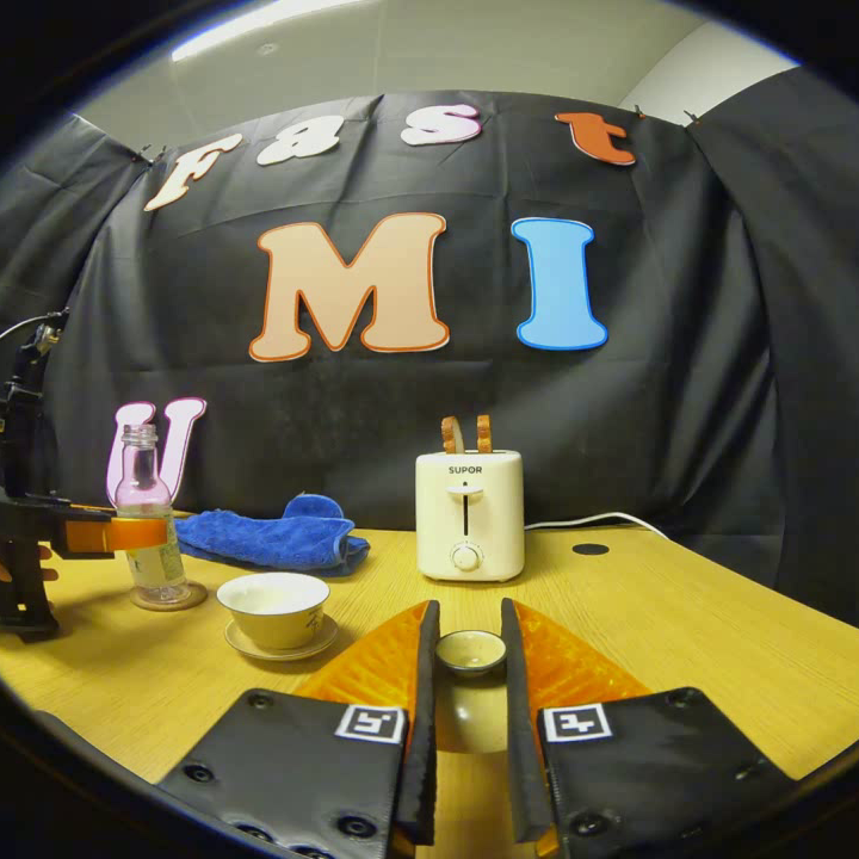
[request] To bring the white toaster horizontally closer to the bottle at (153, 496), is moving it rightward in the image the wrong way?
[reply] yes
[request] If x runs from the photo's left edge rightward, is the white toaster's x minus the bottle at (153, 496)'s x negative?
[reply] no
[request] If they were matching objects, which would take up fewer pixels in this wrist-camera shot, the white toaster or the bottle at (153, 496)?
[reply] the white toaster
[request] If this were one lens of a stereo pair, which would show the smaller disparity between left and right images: the bottle at (153, 496) or the white toaster?
[reply] the white toaster
